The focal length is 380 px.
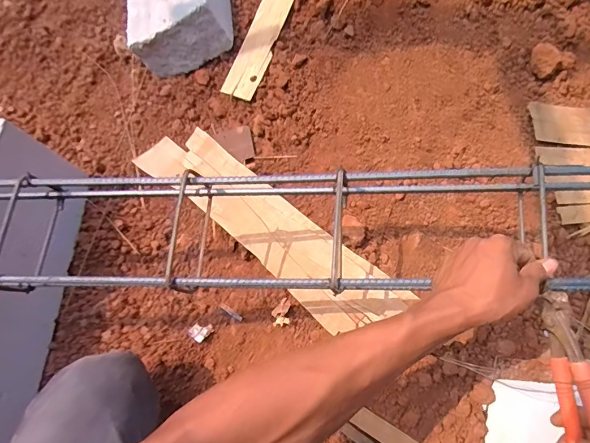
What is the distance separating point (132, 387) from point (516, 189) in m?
0.570

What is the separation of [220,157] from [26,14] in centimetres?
67.1

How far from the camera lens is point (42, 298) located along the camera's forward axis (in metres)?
0.697

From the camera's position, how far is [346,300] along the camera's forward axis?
537 millimetres

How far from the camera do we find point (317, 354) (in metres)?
0.304

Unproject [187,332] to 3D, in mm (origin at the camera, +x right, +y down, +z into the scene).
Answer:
(-183, 197, 682)

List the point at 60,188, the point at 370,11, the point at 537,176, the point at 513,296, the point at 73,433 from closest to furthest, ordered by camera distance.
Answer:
the point at 513,296
the point at 537,176
the point at 73,433
the point at 60,188
the point at 370,11

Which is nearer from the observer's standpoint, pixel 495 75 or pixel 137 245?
pixel 495 75

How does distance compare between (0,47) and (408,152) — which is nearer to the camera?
(408,152)

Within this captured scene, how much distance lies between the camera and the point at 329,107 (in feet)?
2.385

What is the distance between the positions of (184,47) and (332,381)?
2.612 feet

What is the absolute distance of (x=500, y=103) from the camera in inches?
25.28

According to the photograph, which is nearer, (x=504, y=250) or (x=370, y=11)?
(x=504, y=250)

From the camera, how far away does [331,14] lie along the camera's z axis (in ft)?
2.552

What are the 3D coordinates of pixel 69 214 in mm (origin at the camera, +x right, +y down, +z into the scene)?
(-424, -11, 792)

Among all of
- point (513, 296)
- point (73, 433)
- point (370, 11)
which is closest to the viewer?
point (513, 296)

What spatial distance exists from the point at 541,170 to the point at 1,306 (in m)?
0.786

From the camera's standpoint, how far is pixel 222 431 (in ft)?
0.880

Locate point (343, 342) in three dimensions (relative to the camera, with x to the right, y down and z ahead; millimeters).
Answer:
(42, 102, 310)

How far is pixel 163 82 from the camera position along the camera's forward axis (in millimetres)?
909

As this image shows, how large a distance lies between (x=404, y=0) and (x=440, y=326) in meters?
0.667

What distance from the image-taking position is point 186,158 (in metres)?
0.816

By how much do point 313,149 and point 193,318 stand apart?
0.378 meters
